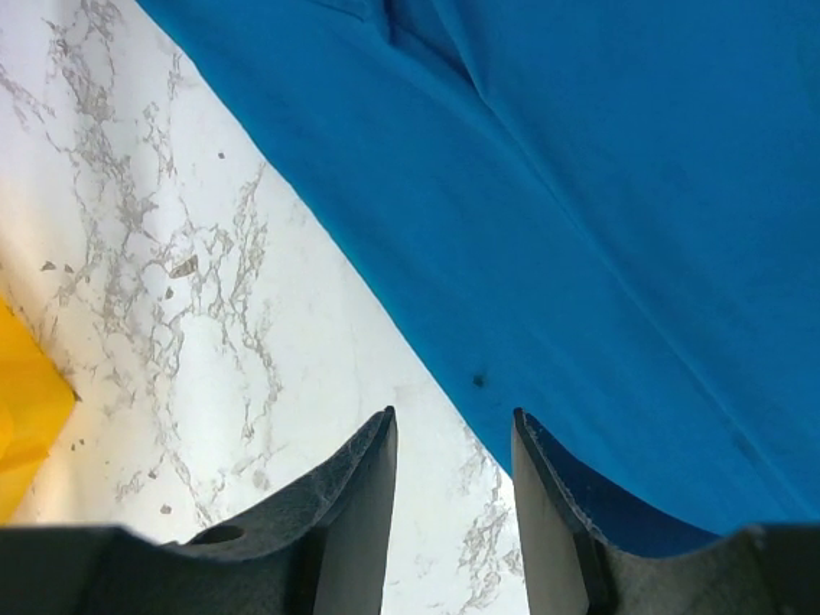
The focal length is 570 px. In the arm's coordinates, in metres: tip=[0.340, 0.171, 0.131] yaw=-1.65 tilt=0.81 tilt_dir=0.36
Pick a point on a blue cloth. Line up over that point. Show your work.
Blue cloth: pixel (633, 217)
Spot straight below the gripper: (555, 358)
Gap right in the picture ≈ 0.031 m
Gap up in the picture ≈ 0.061 m
Picture right, in the arm's axes = (cos(yaw), sin(yaw)) = (cos(-1.65), sin(-1.65)) = (-0.079, -0.997)
Picture up, in the arm's axes = (-sin(yaw), cos(yaw)) = (0.997, -0.079)
Move = gap right × picture right + gap up × picture up = 0.031 × (-0.079, -0.997) + 0.061 × (0.997, -0.079) = (0.058, -0.036) m
Goal = tip + move = (0.340, 0.171) + (0.058, -0.036) = (0.398, 0.135) m
Distance to move = √(0.058² + (-0.036)²) = 0.068 m
Lined up already (within 0.02 m)? 0.068 ≥ 0.02, so no
